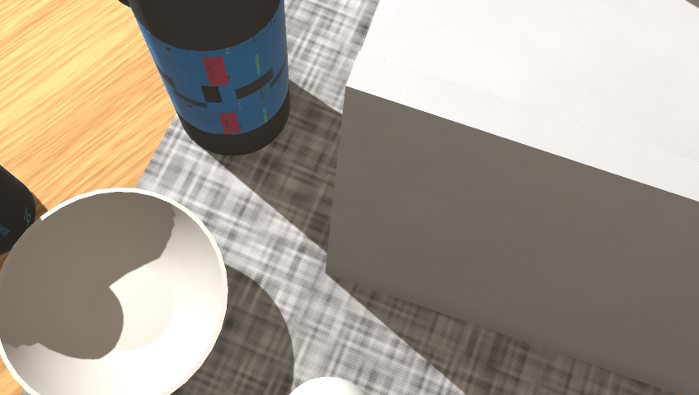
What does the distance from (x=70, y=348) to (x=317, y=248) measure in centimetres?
18.3

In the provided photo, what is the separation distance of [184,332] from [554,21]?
336 millimetres

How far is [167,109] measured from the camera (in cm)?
52.5

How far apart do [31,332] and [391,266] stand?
241 millimetres

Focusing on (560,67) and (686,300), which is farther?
(686,300)

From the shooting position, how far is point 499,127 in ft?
0.69

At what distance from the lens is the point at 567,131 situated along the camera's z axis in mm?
212

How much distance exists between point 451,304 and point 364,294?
68 mm

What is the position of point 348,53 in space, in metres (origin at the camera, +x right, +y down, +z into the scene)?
(-0.001, -0.118, 0.548)

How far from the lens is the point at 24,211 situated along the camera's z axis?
46.8 cm

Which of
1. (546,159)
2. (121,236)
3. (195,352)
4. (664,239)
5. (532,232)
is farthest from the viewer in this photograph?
(121,236)

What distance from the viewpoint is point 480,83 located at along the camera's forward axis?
0.22m

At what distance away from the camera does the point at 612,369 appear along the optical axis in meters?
0.47

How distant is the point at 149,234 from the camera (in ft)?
1.56

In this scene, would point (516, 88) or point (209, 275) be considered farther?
point (209, 275)

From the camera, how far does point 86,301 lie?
46.9 cm

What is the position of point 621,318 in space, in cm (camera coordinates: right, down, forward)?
(14.2, 6.3, 35.0)

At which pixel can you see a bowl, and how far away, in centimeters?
[111,296], 47.1 centimeters
